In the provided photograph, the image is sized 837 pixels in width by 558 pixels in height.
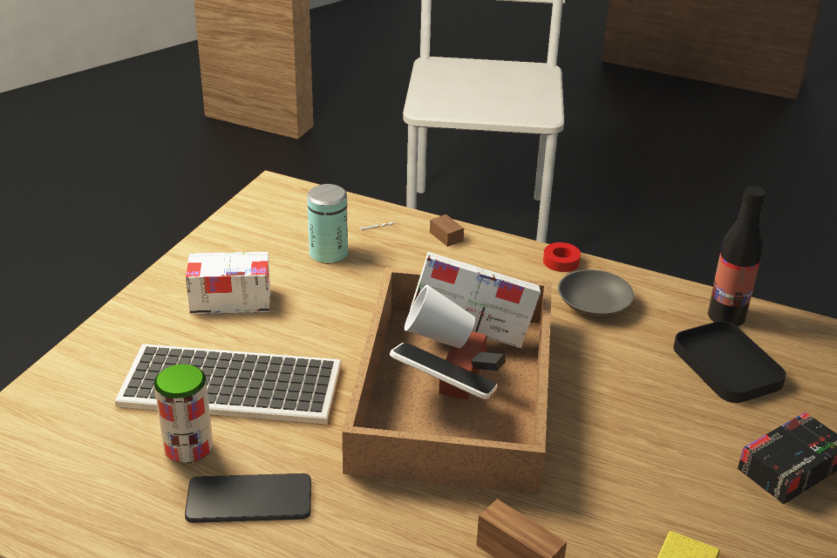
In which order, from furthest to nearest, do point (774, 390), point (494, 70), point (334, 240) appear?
point (494, 70) → point (334, 240) → point (774, 390)

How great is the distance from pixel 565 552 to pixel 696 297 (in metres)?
0.64

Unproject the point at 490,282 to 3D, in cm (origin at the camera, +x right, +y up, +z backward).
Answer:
(10.6, -0.6, -162.5)

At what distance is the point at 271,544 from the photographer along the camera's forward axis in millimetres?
1353

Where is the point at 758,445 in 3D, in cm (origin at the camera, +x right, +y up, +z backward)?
(45.0, -22.0, -146.0)

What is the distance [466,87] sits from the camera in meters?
3.14

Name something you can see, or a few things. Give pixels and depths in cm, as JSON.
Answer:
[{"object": "box", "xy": [483, 296], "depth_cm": 163.1}, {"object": "cup", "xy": [439, 319], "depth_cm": 156.1}]

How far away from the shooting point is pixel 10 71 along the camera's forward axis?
4073 millimetres

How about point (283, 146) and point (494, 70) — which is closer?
point (494, 70)

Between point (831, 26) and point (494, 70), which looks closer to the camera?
point (494, 70)

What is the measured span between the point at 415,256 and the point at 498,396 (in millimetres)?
382

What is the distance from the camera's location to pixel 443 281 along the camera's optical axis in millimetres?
1627

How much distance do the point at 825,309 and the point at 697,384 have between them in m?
1.63

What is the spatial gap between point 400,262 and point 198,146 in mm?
2093

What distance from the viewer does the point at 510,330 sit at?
164.2 cm

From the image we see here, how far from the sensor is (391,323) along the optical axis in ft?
5.65

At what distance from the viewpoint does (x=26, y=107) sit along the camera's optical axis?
3990mm

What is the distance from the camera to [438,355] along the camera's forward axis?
65.35 inches
